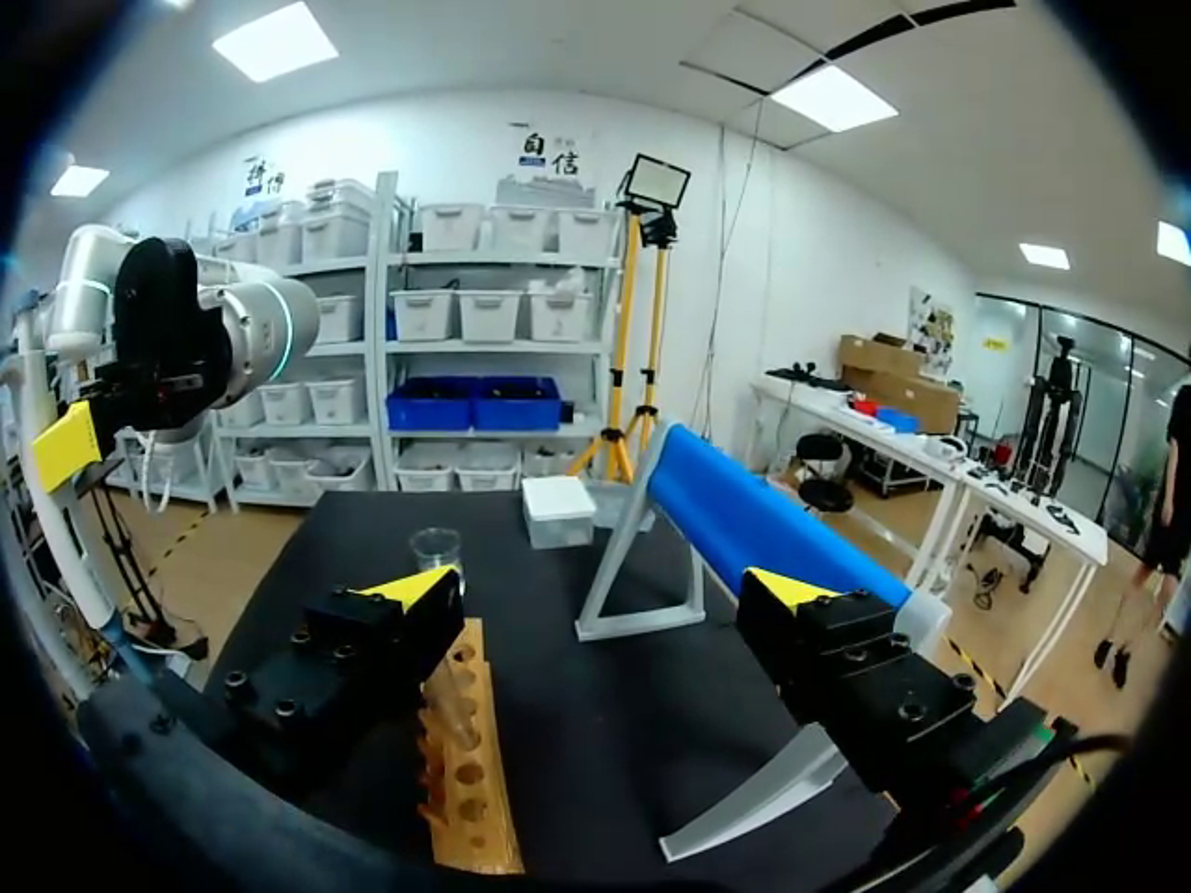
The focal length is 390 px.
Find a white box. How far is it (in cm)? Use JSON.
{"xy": [559, 505], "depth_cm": 61.0}
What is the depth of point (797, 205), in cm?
242.0
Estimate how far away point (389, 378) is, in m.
1.789
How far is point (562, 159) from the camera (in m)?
1.971
